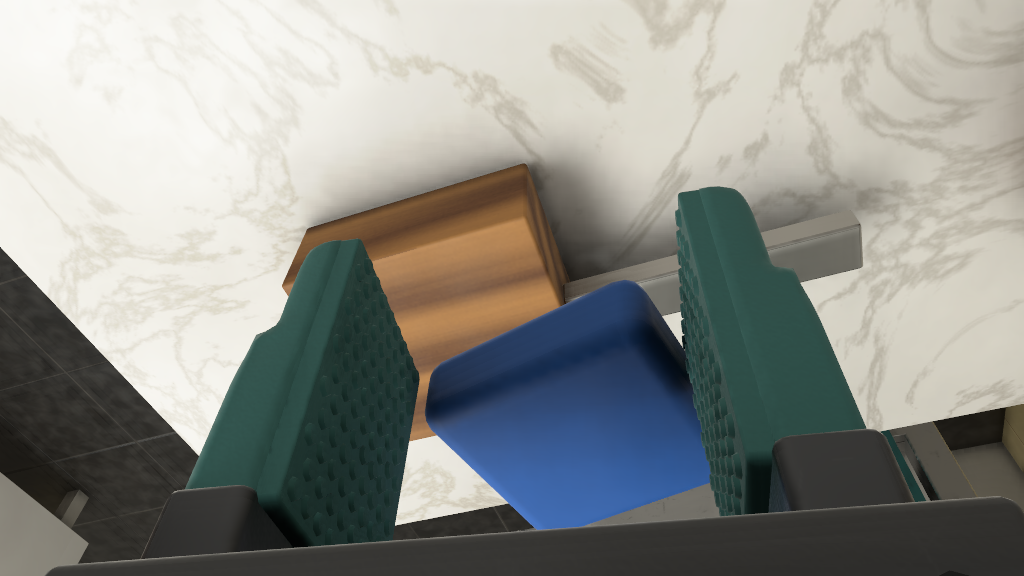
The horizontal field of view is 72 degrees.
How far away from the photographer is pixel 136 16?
13.78 inches

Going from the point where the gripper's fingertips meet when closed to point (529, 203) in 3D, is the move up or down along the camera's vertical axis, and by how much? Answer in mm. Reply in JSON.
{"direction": "up", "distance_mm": 46}

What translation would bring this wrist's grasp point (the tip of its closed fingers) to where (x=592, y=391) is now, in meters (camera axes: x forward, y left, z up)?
(-0.001, -0.011, -0.018)

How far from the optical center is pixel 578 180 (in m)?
0.402

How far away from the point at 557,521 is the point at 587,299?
5.4 cm

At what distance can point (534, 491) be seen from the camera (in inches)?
5.85

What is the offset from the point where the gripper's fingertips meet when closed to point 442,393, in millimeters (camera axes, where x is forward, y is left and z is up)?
(7, 18, -19)

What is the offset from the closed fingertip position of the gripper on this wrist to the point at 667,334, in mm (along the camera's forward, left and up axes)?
(1, -25, -7)

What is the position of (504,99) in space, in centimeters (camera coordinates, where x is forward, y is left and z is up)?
(37.3, 0.4, 10.0)

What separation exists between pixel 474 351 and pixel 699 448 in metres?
0.049

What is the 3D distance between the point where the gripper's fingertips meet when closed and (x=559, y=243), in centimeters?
30.0

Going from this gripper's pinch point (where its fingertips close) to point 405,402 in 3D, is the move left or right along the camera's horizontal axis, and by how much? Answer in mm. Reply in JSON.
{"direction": "left", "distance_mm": 24}

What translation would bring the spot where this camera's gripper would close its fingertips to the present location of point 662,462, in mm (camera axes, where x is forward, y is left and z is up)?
(11, -26, -34)

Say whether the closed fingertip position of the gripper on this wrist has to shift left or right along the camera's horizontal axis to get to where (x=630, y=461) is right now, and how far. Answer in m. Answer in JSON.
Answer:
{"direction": "right", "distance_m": 0.020}

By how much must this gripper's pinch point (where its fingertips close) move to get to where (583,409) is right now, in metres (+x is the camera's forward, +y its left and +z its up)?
(0.002, -0.010, -0.022)

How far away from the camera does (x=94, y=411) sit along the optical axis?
186.9 cm

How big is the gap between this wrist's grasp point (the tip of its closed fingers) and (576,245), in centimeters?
30.2

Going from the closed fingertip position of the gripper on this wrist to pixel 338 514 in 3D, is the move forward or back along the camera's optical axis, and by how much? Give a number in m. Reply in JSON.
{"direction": "back", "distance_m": 0.031}

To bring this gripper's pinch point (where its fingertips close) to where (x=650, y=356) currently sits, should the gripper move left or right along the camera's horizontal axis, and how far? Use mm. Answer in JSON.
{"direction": "right", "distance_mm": 21}

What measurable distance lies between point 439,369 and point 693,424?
0.169ft
